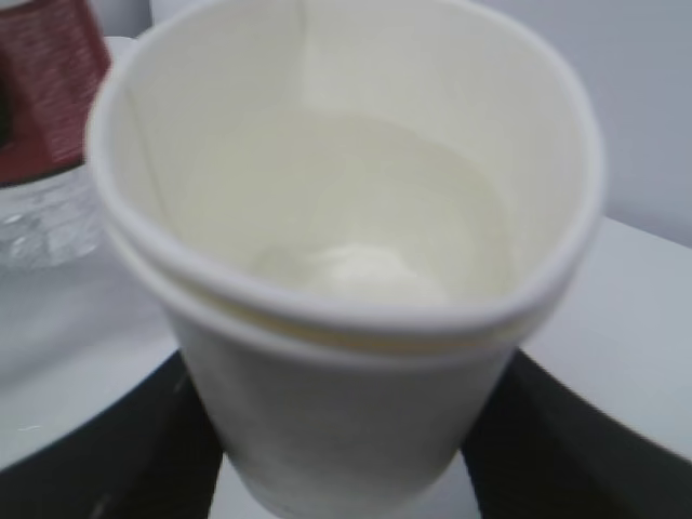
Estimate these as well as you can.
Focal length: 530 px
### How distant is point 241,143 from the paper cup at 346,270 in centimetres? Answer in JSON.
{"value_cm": 4.6}

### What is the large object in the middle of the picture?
It is a white paper cup, which seems to be stacked in another one.

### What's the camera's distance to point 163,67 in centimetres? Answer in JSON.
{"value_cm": 8.8}

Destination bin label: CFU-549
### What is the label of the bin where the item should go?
CFU-549

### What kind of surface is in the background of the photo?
It is a plain, pale surface that looks like a tabletop.

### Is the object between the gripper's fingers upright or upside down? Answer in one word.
Upright

